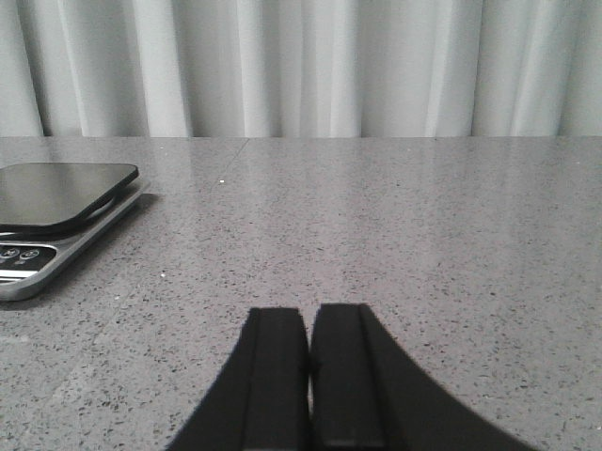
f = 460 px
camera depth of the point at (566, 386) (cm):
23
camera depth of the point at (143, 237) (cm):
39
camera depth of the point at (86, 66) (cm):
69
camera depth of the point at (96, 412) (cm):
22
